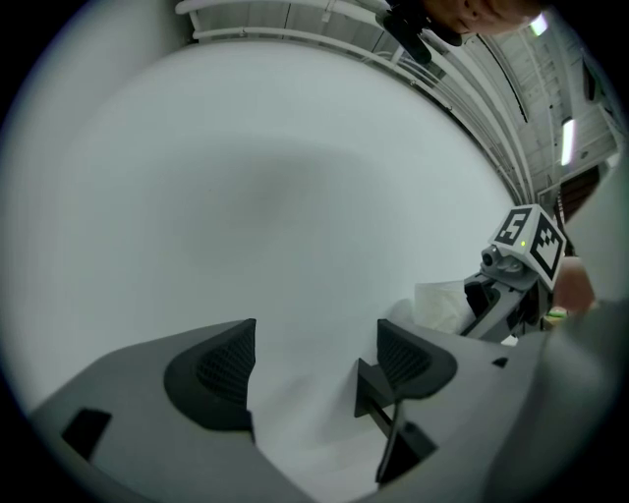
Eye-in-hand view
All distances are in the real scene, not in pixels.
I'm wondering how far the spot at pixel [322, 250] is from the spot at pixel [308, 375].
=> 5.5 inches
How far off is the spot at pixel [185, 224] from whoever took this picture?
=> 5.1 inches
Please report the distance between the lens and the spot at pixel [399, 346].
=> 2.3 inches
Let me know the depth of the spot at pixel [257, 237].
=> 5.9 inches
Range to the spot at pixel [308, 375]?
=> 5.1 inches
